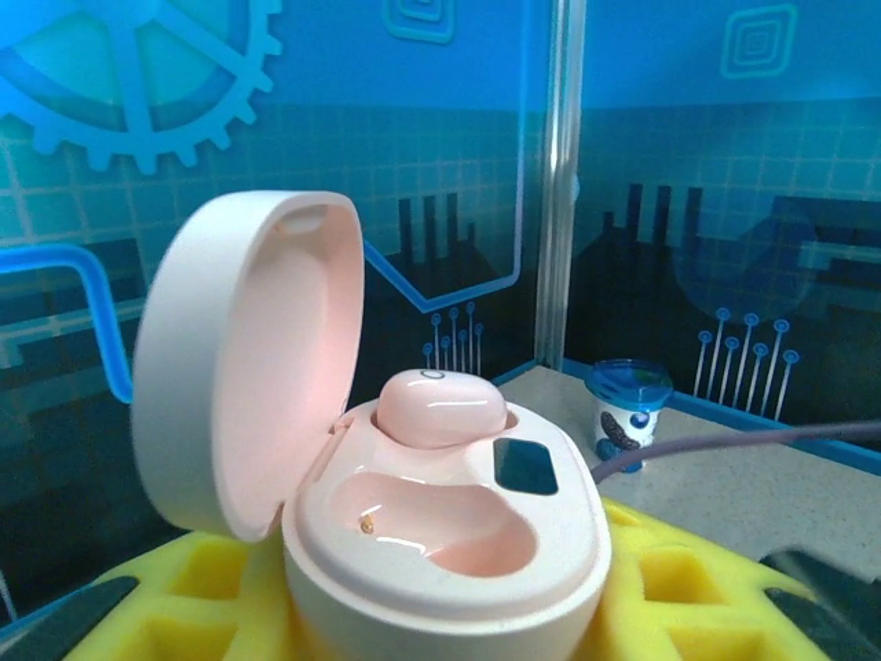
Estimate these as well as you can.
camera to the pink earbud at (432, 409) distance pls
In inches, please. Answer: 3.2 in
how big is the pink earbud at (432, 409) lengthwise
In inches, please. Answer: 0.8 in
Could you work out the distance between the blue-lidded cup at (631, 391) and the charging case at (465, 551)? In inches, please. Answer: 21.9 in
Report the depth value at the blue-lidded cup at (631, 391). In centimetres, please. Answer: 58.0 cm
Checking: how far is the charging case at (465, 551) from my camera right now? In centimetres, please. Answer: 6.4 cm
